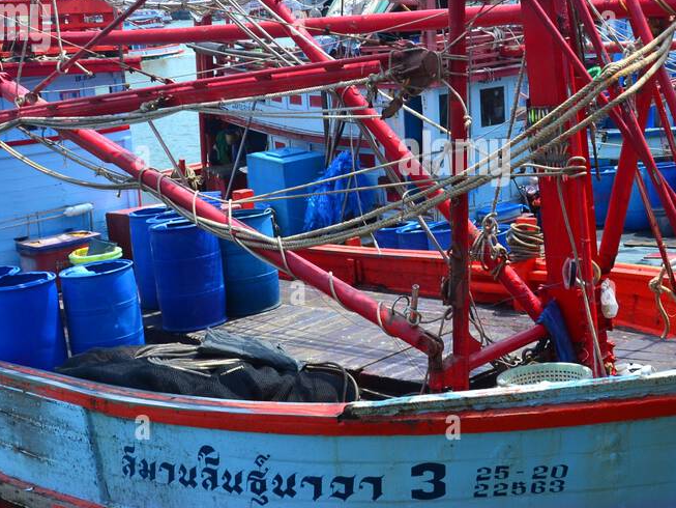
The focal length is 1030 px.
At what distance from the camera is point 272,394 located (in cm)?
650

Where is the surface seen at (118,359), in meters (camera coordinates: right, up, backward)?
(-1.49, -0.72, -7.33)

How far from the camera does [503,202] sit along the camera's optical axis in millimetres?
14727

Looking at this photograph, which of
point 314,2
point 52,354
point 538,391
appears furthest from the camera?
point 314,2

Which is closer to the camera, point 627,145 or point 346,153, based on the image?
point 627,145

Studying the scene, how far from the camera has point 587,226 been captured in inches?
231

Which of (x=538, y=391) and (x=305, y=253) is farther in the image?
(x=305, y=253)

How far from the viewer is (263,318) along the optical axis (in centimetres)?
872

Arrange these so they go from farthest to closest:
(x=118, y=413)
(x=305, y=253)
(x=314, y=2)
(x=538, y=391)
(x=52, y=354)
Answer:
1. (x=314, y=2)
2. (x=305, y=253)
3. (x=52, y=354)
4. (x=118, y=413)
5. (x=538, y=391)

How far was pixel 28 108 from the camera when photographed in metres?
6.69

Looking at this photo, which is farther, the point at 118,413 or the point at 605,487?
the point at 118,413

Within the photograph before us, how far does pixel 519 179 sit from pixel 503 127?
6.05ft

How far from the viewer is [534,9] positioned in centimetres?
555

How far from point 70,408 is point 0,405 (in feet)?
3.04

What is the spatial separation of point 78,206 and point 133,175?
3.83 m

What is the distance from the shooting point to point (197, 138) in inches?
1590

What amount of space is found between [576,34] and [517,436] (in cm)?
232

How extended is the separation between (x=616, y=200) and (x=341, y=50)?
9979mm

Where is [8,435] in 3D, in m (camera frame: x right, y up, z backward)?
(-2.27, -1.26, -7.53)

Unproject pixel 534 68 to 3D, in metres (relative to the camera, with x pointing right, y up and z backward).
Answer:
(1.14, 1.07, -5.84)

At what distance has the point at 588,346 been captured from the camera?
235 inches

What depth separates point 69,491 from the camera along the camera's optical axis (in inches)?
281

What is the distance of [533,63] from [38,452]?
13.8ft
